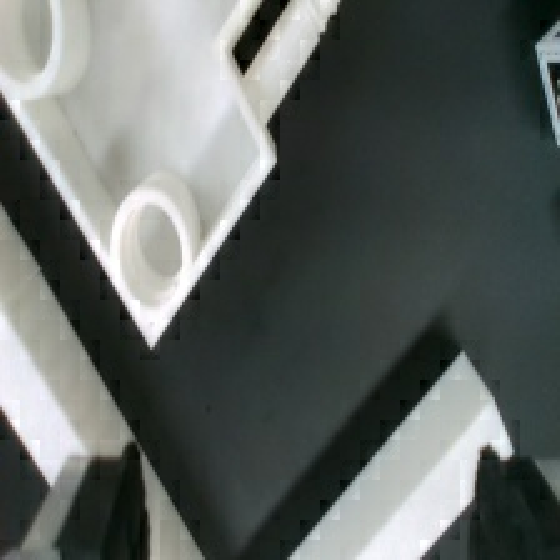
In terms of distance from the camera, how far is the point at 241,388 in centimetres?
20.6

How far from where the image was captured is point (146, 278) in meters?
0.182

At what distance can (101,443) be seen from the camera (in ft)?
0.614

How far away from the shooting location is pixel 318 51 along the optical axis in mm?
179

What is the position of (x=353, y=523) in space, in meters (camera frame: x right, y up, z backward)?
(0.036, -0.072, -0.203)

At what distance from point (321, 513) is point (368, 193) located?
10.3 centimetres

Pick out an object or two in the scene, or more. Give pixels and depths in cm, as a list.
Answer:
- round socket (156, 238): 19.0 cm

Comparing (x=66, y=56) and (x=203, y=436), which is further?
(x=203, y=436)

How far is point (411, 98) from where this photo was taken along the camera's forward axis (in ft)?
0.604

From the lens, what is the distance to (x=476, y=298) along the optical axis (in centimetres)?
20.2

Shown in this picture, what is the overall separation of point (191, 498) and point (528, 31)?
0.695 ft

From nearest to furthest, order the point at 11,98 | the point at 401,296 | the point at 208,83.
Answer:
the point at 11,98
the point at 208,83
the point at 401,296

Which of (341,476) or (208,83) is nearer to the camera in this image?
(208,83)

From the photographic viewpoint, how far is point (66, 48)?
0.505 ft

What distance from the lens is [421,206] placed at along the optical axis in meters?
0.193

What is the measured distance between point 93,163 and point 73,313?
45 mm

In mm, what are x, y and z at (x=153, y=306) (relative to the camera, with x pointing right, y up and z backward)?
(-56, -7, -169)

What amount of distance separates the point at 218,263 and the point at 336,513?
0.100 m
